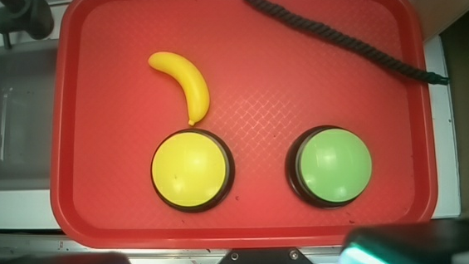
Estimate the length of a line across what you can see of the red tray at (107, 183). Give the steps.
Real size ≈ 43.7 cm
Opposite edges: (54, 112), (430, 112)
Size in pixels = 430 − 54 = 376 px
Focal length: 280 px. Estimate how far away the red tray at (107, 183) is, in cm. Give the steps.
Depth = focal length × real size / size in pixels = 280 × 43.7 / 376 = 32.5 cm
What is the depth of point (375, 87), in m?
0.321
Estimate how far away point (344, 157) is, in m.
0.282
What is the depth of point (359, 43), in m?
0.318
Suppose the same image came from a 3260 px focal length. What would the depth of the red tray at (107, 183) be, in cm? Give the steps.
Depth = focal length × real size / size in pixels = 3260 × 43.7 / 376 = 378.9 cm
